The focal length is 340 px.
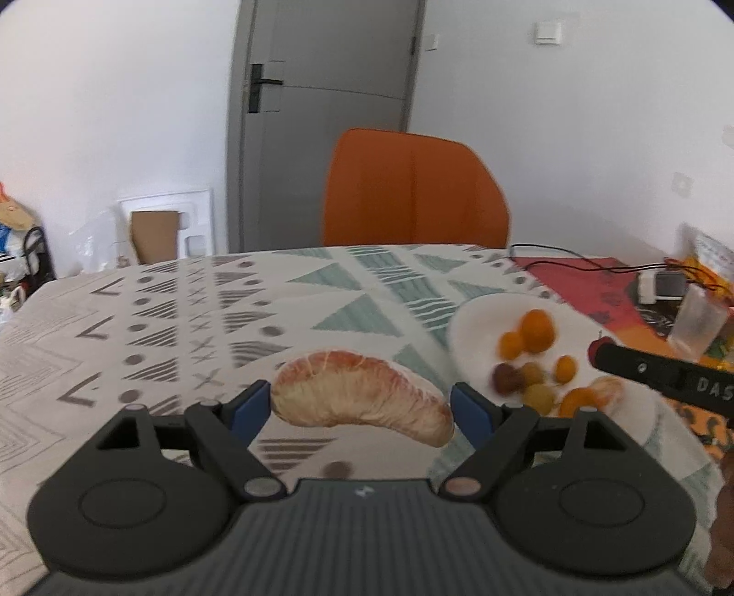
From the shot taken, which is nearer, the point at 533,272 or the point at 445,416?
the point at 445,416

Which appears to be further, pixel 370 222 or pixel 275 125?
pixel 275 125

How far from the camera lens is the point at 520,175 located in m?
0.985

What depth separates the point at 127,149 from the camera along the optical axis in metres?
1.107

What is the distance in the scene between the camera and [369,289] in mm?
368

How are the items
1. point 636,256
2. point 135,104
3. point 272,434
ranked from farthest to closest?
point 135,104, point 636,256, point 272,434

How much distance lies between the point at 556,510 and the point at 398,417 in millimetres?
89

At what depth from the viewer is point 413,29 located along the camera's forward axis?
4.153ft

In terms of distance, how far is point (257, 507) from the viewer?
52 millimetres

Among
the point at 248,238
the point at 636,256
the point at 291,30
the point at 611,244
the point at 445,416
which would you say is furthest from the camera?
the point at 248,238

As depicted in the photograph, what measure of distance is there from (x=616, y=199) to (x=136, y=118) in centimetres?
176.1

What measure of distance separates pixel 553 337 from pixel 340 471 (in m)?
0.225

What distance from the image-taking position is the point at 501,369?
0.810 feet

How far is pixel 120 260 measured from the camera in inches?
45.27

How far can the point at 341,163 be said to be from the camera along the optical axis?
2.029ft

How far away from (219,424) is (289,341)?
197 mm

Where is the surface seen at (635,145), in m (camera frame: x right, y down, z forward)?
(0.682, -0.405, 0.581)

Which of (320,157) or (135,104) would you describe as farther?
(320,157)

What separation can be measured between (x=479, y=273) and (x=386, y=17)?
1529mm

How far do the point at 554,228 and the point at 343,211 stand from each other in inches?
26.68

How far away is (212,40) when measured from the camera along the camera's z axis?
1.002 meters

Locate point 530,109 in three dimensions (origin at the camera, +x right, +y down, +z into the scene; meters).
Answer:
(0.536, -0.640, 0.877)

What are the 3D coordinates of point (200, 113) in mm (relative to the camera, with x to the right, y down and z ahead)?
(-705, -829, 1170)
